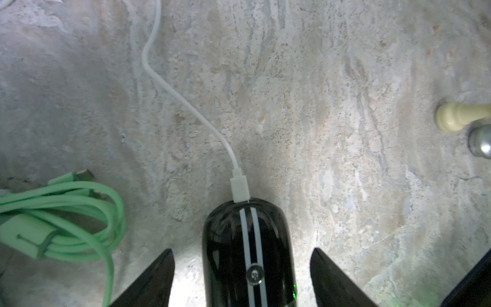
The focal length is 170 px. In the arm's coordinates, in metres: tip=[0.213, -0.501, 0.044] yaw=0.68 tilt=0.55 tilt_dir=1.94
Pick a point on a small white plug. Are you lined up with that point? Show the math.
Small white plug: at (241, 194)
Where the gripper would land: (242, 254)
Error right in the image ≈ 0.003 m
Error up in the image ≈ 0.027 m
Image right, in the arm's axes = (cos(yaw), sin(yaw)) = (cos(0.68), sin(0.68)) = (0.778, 0.629)
Image up, in the arm's axes = (-sin(yaw), cos(yaw)) = (-0.629, 0.778)
Move = error right × image right + error up × image up = 0.003 × (0.778, 0.629) + 0.027 × (-0.629, 0.778) = (-0.015, 0.023) m
New position = tip + move = (0.213, -0.501) + (-0.015, 0.023) = (0.198, -0.478) m
Distance to move = √((-0.015)² + 0.023²) = 0.027 m
Lined up (within 0.02 m)? 0.027 ≥ 0.02, so no
